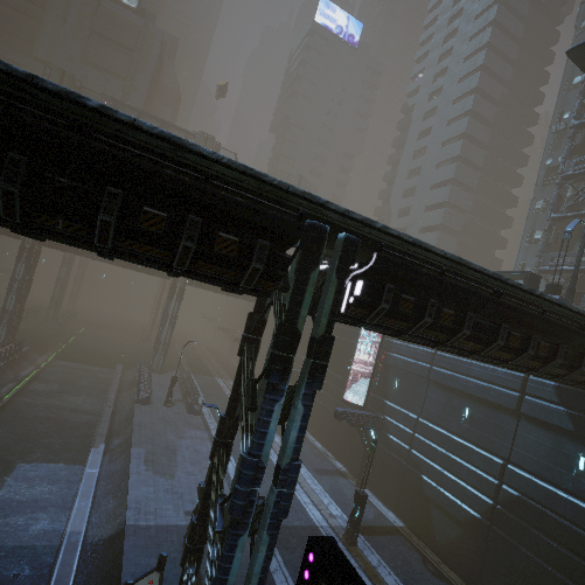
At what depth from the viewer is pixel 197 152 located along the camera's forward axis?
608cm

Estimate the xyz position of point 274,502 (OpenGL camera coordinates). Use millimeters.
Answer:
(-370, -4742, -8219)

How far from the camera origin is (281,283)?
29.8 feet

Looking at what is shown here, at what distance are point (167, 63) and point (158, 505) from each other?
271 ft

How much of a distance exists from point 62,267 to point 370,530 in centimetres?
5336

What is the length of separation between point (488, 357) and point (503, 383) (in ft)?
26.3

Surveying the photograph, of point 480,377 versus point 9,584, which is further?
point 480,377

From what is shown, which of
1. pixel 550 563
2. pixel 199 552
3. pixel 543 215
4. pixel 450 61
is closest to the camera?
pixel 199 552

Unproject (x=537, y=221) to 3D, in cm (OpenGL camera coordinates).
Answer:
(2287, 655, -3374)

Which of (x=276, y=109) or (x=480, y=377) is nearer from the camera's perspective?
(x=480, y=377)

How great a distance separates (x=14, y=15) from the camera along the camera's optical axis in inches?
2329

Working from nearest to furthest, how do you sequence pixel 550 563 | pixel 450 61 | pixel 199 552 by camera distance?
pixel 199 552 → pixel 550 563 → pixel 450 61

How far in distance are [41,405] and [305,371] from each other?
27.4 meters

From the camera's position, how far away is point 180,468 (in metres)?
20.8

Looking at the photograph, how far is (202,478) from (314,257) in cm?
1717

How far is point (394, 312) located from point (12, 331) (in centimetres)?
4026

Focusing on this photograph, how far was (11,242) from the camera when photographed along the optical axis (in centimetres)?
7202

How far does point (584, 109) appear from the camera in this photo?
100 ft

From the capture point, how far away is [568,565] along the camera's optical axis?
42.0 ft

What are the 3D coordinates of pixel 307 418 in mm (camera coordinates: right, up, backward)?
(375, -2920, -8457)

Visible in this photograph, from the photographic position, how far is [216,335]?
80.5m

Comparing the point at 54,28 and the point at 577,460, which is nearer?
the point at 577,460

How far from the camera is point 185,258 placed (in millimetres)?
7148
